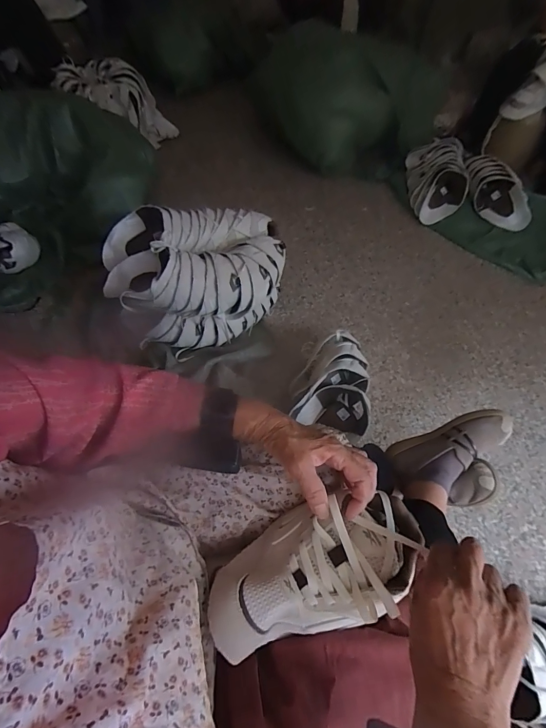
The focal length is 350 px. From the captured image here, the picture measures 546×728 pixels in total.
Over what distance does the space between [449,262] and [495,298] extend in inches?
8.19

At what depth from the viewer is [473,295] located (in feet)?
3.90

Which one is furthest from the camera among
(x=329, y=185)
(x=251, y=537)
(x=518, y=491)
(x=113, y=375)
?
(x=329, y=185)

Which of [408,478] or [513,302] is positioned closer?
[408,478]

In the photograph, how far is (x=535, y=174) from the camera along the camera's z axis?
1579 millimetres

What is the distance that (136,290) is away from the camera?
34.40 inches

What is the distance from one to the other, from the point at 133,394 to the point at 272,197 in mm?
1490

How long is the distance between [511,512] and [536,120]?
1.49 meters

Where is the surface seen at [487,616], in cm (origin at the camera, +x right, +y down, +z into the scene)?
(15.8, 18.6, 25.9)

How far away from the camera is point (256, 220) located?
983 mm

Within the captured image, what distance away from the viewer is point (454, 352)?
1061mm

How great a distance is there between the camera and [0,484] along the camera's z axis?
0.797 ft

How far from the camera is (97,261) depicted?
1.22 metres

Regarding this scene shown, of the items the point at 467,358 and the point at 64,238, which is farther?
the point at 64,238

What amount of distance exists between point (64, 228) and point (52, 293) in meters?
0.26

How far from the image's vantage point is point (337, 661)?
0.33m

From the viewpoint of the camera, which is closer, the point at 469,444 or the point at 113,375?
the point at 113,375

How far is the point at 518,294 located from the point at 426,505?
96.4cm

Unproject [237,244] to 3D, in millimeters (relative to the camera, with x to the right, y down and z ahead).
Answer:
(-96, -320, 944)

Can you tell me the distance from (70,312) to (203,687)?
1.18 meters

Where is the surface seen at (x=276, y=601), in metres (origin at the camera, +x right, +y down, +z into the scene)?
(0.004, 0.220, 0.324)

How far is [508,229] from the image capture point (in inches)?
55.79

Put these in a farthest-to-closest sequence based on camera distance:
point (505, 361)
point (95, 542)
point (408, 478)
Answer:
point (505, 361) > point (408, 478) > point (95, 542)
